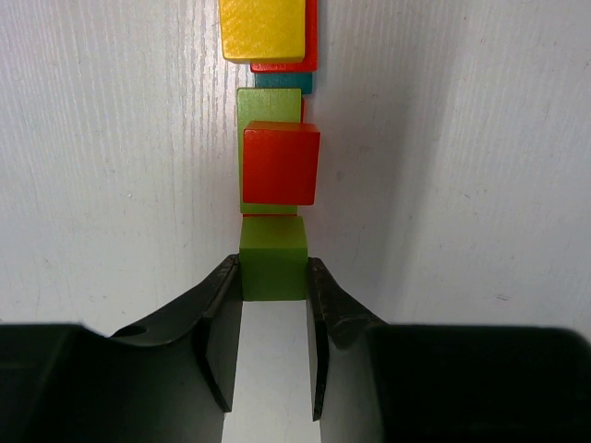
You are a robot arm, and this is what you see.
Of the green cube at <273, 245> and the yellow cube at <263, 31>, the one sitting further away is the green cube.
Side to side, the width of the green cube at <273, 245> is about 25 mm.
